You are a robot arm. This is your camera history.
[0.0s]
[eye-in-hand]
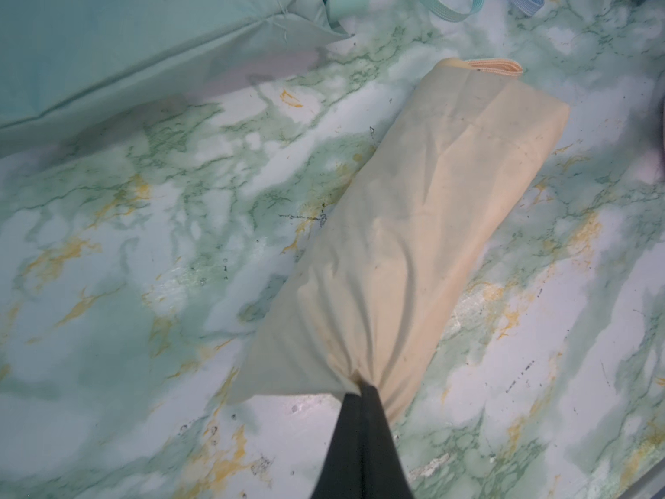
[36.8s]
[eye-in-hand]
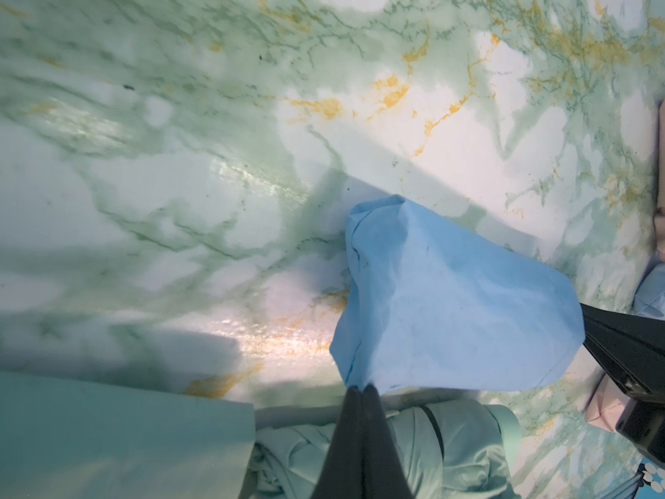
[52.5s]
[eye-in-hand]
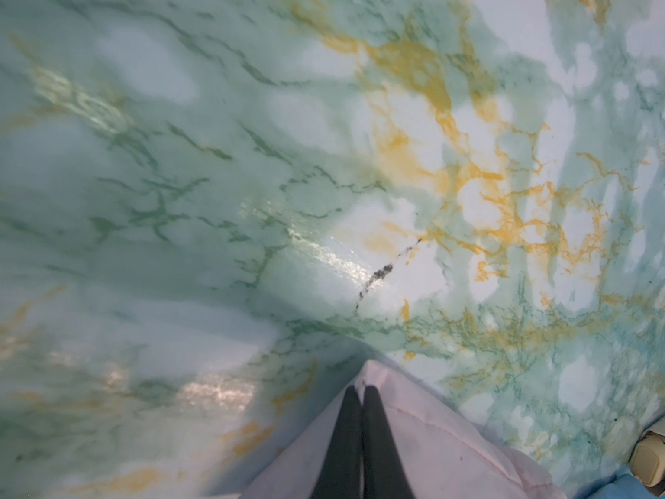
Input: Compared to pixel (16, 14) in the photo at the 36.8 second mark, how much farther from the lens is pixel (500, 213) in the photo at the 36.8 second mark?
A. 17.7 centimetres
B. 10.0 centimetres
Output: B
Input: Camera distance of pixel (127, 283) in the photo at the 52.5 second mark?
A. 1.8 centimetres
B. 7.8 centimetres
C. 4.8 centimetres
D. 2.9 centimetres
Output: B
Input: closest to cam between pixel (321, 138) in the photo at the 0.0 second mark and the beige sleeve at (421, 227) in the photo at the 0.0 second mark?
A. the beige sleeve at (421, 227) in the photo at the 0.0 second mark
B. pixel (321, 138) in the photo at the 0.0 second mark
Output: A
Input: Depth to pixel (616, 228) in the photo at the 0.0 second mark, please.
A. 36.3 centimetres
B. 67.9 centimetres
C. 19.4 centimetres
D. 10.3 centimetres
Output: C
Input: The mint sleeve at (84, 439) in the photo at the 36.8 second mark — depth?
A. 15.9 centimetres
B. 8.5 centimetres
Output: B
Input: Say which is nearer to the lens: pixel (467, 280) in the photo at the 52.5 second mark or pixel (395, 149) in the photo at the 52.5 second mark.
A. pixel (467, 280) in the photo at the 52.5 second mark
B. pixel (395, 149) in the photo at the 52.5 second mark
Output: B
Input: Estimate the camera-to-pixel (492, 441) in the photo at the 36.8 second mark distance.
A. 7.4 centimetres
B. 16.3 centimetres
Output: B
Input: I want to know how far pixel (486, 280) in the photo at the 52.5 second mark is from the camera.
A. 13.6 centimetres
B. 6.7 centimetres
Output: A
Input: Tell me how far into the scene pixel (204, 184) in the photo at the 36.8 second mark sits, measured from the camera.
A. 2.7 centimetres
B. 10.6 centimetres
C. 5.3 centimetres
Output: B
